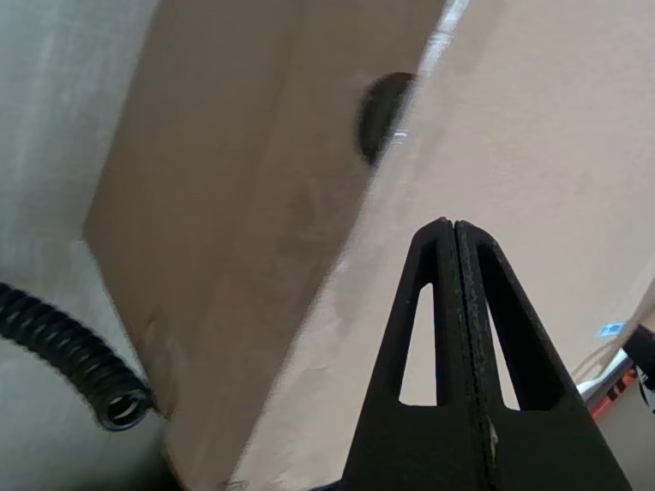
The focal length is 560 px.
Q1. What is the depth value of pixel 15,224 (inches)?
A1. 10.9

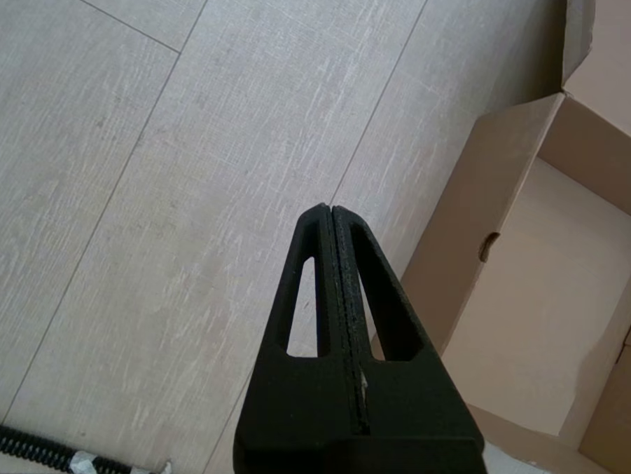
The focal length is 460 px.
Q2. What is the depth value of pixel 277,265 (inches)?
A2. 16.5

